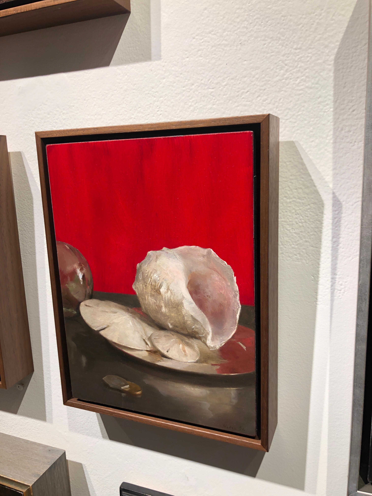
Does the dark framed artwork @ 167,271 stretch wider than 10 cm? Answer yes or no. Yes.
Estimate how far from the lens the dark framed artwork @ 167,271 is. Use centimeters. 65.1 cm.
